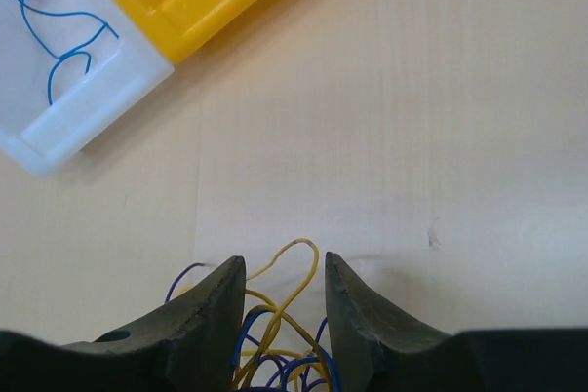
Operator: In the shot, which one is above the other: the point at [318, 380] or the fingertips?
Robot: the fingertips
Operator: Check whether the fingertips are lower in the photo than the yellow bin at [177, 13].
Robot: yes
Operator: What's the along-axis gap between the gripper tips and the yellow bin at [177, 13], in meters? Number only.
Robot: 0.136
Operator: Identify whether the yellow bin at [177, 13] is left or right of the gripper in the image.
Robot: left
